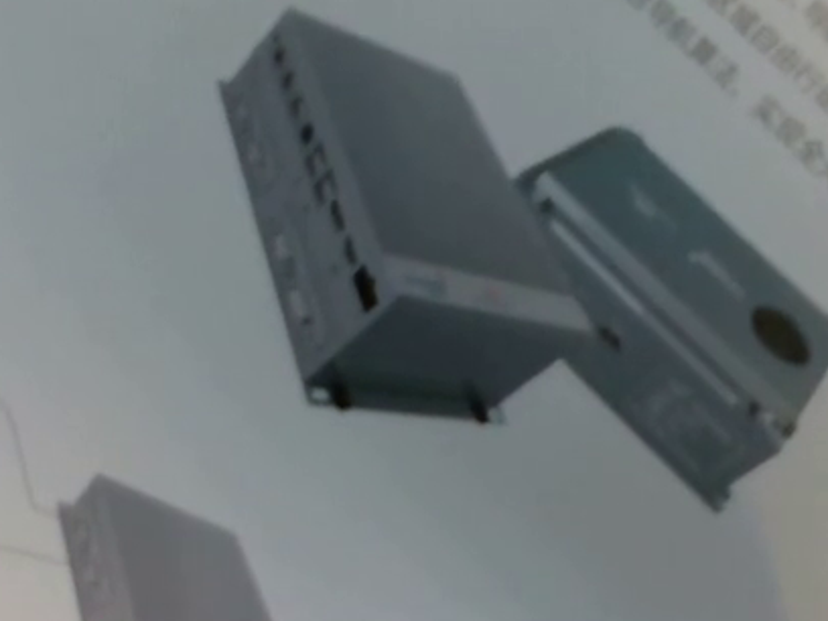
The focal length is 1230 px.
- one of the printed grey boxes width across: 3.0 cm
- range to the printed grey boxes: 13.8 cm
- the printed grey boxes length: 5.3 cm
